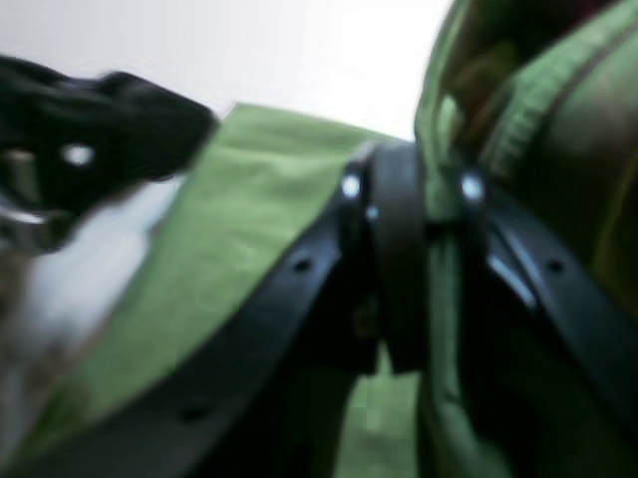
1. What's the distance to the spot at pixel column 360, row 60 from the camera position, in m? Return JSON.
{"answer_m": 0.300}
2. Along the viewing direction, how far away is the spot at pixel column 21, row 364, in m? Return JSON.
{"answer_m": 0.259}
3. Of the spot at pixel column 243, row 67 and the spot at pixel column 185, row 334, which one is farther from the camera? Return JSON.
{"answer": "spot at pixel column 243, row 67"}
4. closer to camera: the spot at pixel column 0, row 37 or the spot at pixel column 237, row 116? Return JSON.
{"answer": "spot at pixel column 237, row 116"}
5. For this image, determine the depth of the spot at pixel column 17, row 266. Give it in m. Return JSON.
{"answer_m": 0.283}
